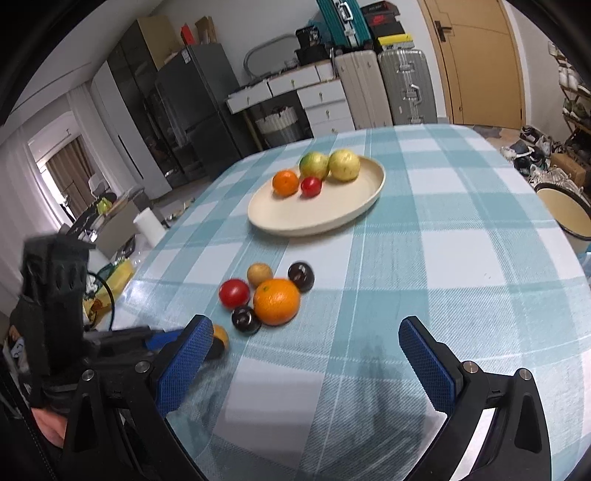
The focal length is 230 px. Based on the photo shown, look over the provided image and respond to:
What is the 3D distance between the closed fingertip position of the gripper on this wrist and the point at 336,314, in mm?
58

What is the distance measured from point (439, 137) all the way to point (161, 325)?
1.937ft

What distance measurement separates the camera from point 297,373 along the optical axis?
15.4 centimetres

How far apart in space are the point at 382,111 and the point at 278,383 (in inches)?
79.75

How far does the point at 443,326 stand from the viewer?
14.1 cm

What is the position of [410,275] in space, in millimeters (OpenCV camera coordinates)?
(91, 17, 183)

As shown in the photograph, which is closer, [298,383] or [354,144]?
[298,383]

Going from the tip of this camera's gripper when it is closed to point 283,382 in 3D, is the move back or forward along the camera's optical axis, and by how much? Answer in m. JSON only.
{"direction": "forward", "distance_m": 0.022}

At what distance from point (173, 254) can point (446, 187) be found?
44.3cm

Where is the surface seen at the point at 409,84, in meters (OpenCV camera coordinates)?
(0.824, -1.357, 1.279)

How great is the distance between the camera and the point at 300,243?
0.260m

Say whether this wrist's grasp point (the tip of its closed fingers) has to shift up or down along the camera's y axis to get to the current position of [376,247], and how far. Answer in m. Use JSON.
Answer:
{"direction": "up", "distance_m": 0.045}

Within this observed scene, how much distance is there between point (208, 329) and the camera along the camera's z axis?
0.100 m

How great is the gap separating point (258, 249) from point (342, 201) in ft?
0.410

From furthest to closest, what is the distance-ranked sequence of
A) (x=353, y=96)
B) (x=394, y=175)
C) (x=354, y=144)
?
1. (x=353, y=96)
2. (x=354, y=144)
3. (x=394, y=175)

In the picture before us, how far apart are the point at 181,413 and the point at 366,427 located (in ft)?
0.517

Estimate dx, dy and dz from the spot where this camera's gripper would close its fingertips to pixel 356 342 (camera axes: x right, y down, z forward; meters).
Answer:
(0.037, 0.028, 0.028)

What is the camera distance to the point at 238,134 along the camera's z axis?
2.078 meters

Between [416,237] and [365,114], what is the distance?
187.5 cm

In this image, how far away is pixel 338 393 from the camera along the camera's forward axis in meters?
0.134

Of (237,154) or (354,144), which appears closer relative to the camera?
(354,144)

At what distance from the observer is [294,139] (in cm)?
197.4

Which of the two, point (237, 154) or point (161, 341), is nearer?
point (161, 341)

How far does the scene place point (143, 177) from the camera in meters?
2.779

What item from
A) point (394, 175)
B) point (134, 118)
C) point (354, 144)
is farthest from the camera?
point (134, 118)

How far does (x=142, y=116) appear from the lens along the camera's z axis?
79.05 inches

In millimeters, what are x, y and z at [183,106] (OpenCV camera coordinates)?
(-1326, -1609, 1790)
